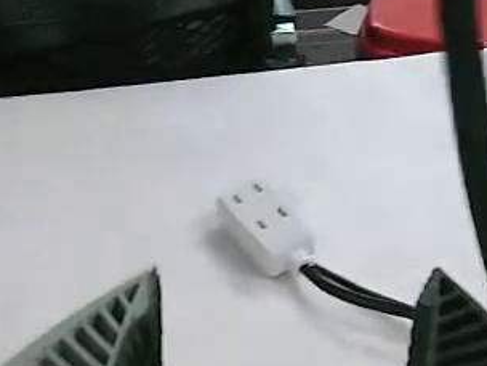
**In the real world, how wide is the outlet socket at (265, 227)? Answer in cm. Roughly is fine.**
About 3 centimeters

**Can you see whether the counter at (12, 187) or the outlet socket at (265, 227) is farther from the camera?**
The counter

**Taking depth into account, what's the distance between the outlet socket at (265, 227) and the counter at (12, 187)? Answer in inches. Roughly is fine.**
About 6 inches

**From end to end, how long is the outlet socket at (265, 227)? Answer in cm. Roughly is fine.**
About 5 centimeters

